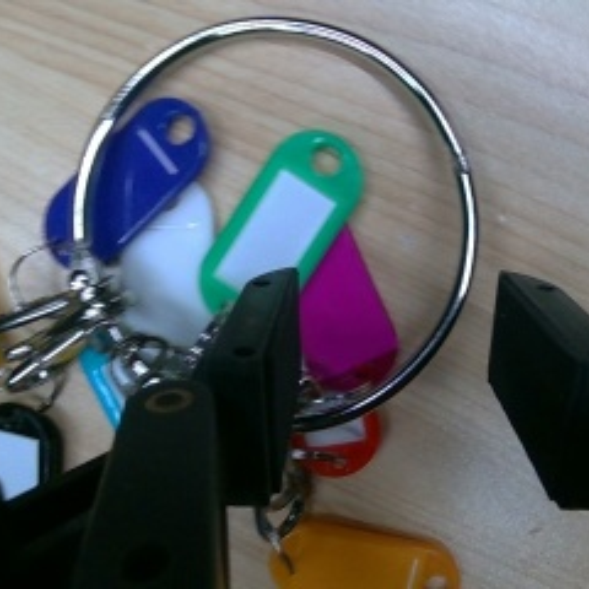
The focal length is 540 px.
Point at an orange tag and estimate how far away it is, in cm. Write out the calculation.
Position in the image: (347, 555)
Edge pixels: (285, 552), (447, 552)
Apparent span = 447 - 285 = 162 px
Real span ≈ 4.0 cm
Distance from the camera = focal length * real span / apparent span = 540 * 4.0 / 162 = 13.3 cm
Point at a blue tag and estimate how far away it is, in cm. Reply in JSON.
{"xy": [153, 165], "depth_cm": 11.8}
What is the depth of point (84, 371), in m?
0.125
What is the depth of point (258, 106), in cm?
12.1
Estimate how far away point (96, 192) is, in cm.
11.9
